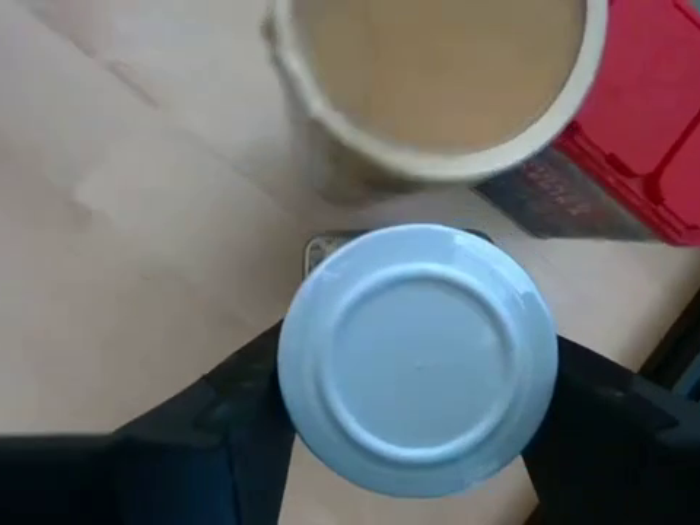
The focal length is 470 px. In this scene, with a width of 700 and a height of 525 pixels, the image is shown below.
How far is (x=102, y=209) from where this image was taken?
0.606 feet

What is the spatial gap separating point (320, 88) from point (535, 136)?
0.04 metres

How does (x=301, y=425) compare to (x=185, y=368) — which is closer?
(x=301, y=425)

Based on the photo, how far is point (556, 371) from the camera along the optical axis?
0.258 ft

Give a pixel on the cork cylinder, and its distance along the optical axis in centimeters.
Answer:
(439, 73), 8.5 centimeters

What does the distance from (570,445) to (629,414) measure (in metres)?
0.01

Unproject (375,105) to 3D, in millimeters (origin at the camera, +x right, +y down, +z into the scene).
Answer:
(4, -27, 83)

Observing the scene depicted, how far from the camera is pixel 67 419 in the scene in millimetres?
188

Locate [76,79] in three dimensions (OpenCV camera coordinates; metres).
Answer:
(-0.105, -0.070, 0.181)

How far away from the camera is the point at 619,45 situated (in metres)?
0.12

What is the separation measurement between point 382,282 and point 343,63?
0.04m

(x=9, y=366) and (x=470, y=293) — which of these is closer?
(x=470, y=293)

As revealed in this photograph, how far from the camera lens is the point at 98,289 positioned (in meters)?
0.19

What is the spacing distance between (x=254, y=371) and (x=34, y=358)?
15.4 cm

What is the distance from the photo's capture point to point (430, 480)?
0.249ft

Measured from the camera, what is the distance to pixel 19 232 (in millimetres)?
182

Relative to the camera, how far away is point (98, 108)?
18.2cm

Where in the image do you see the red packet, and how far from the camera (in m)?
(670, 131), 0.117 m
